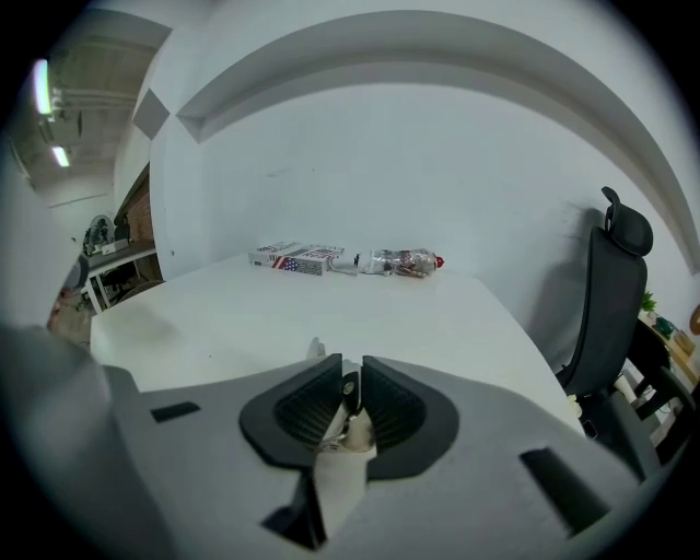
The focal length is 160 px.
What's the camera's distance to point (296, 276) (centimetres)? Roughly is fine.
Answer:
About 39 centimetres.
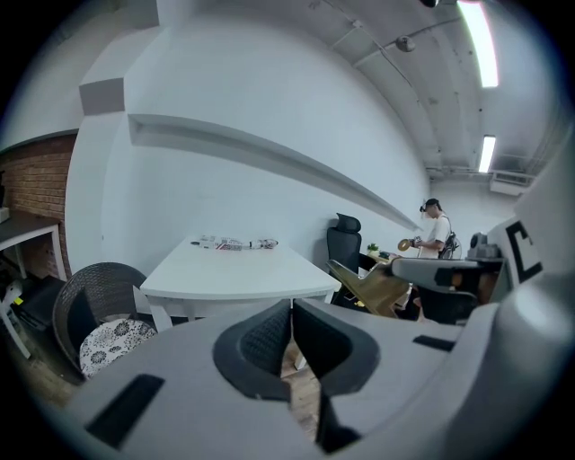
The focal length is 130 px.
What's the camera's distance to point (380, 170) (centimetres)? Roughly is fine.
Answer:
About 137 centimetres.
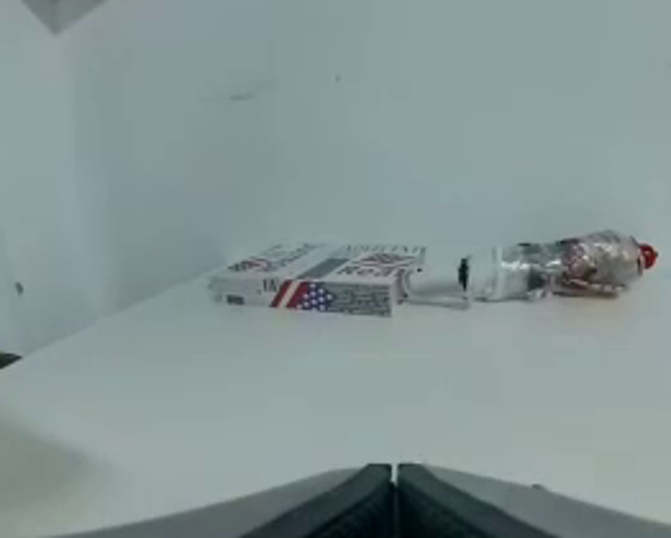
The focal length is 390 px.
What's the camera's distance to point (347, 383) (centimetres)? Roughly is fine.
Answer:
About 30 centimetres.
